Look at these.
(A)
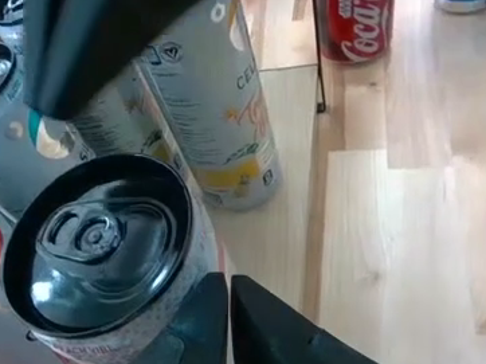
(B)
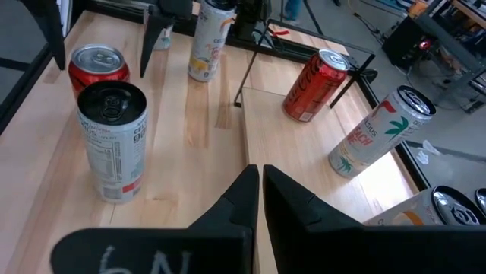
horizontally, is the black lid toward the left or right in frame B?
left
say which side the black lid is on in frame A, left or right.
left
